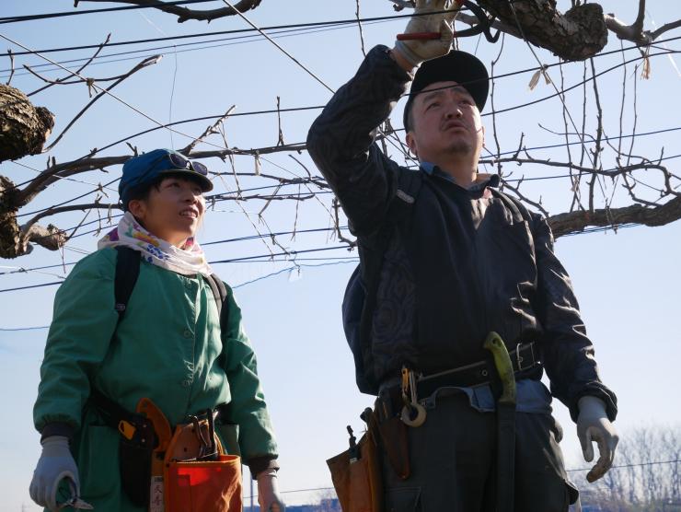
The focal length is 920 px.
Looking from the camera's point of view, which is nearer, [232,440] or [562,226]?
[232,440]

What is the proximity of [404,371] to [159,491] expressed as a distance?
0.84 m

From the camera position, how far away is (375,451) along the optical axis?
8.54 feet

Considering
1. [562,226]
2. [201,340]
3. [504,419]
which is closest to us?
[504,419]

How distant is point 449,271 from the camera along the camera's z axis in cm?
258

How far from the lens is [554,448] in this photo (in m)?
2.55

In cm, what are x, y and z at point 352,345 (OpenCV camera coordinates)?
(3, 27, 277)

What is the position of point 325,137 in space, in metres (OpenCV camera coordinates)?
(-0.04, -0.33, 2.57)

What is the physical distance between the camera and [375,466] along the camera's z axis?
2.57 meters

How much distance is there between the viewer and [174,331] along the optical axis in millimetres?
2934

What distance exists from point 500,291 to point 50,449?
4.45 ft

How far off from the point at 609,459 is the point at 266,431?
3.87 ft

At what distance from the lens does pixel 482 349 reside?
253cm

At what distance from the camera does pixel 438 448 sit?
243 centimetres

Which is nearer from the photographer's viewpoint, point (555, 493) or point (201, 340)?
point (555, 493)

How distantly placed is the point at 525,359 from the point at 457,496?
47 cm

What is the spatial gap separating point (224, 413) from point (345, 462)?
572 mm

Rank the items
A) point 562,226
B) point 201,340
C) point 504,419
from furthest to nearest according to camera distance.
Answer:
point 562,226
point 201,340
point 504,419

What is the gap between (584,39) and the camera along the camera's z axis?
364cm

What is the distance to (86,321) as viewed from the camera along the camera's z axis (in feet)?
9.25

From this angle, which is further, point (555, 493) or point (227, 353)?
point (227, 353)

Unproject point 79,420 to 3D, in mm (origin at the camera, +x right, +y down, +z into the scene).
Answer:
(-763, 481, 2682)

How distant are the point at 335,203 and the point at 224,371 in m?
2.47
